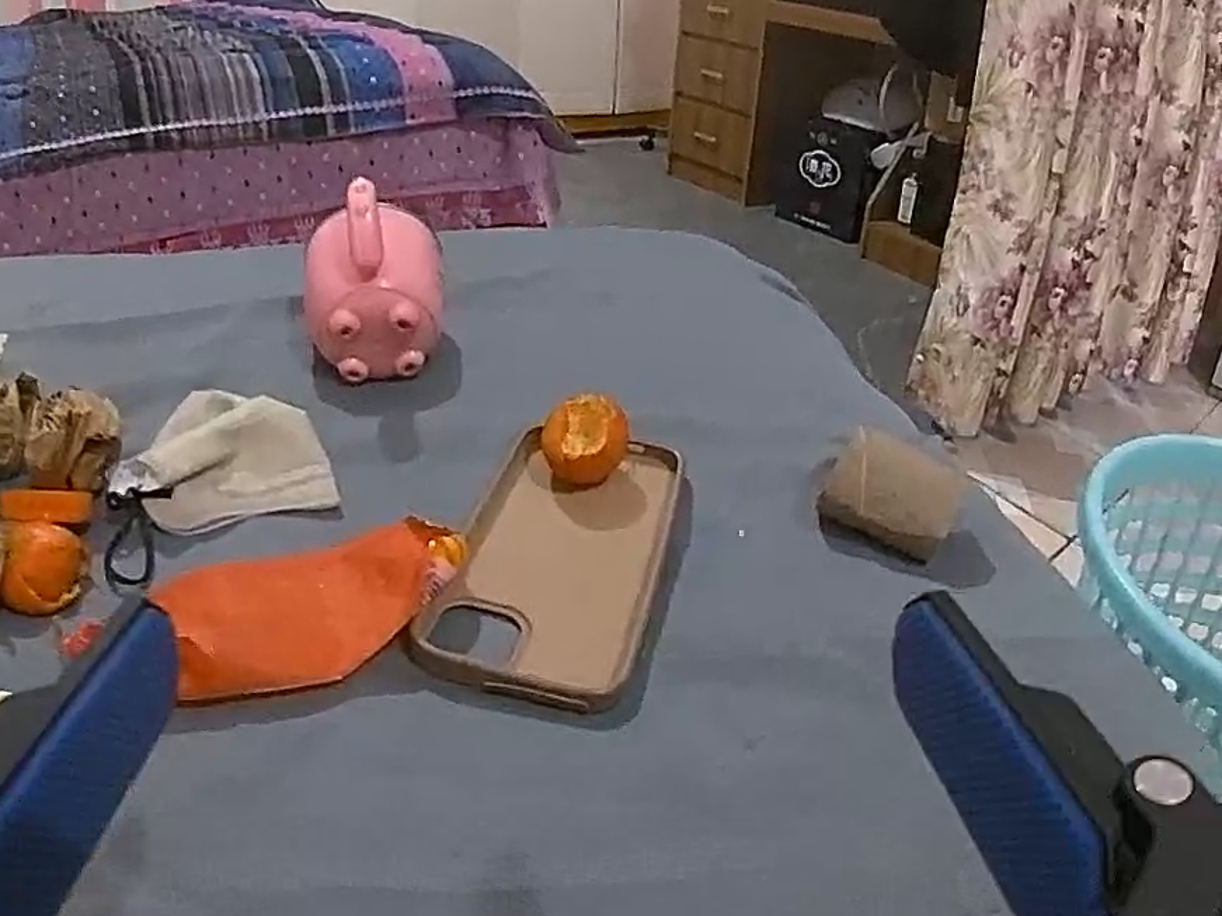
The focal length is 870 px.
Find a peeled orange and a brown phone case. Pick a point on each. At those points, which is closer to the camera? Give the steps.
Peeled orange: pixel (587, 439), depth ~ 35.4 cm
Brown phone case: pixel (559, 570), depth ~ 31.9 cm
Compare the depths: 31.9 < 35.4
Closer: brown phone case
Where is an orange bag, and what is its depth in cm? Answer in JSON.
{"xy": [306, 619], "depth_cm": 26.8}
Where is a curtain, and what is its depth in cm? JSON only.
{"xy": [1078, 184], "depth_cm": 112.5}
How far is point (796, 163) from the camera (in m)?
2.341
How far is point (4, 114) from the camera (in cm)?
108.1
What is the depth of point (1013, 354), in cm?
122.7
